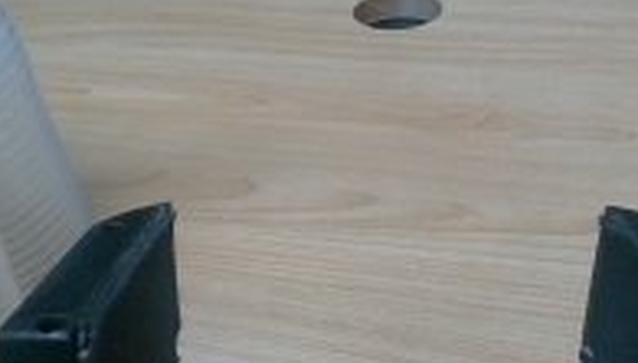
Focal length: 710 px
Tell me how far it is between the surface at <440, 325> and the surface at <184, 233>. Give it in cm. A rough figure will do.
11 centimeters
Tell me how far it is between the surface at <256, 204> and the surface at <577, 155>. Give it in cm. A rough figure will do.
13 centimeters
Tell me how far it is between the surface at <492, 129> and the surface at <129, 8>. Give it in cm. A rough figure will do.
25 centimeters
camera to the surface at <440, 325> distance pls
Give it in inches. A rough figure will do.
9 inches
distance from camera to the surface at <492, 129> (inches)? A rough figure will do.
12 inches
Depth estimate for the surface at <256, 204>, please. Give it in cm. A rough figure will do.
28 centimeters
